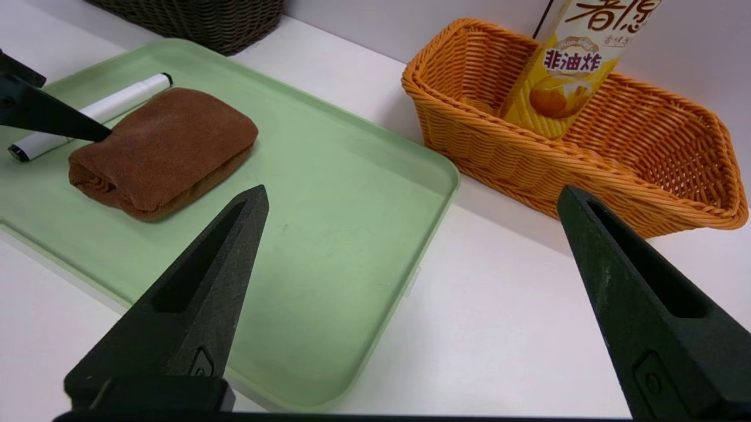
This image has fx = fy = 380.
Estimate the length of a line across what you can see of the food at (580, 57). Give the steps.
True span ≈ 5.7 cm
Opposite edges: (550, 36), (606, 76)
Span in the image = √((606 - 550)² + (76 - 36)²) = 69 px
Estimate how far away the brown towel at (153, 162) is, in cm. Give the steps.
True span ≈ 12.7 cm
Opposite edges: (97, 200), (233, 108)
Span in the image = √((233 - 97)² + (200 - 108)²) = 164 px
Distance = focal length × true span / span in the image = 380 × 12.7 / 164 = 29.4 cm
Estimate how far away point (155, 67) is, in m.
0.417
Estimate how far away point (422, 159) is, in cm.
38.5
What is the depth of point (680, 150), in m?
0.384
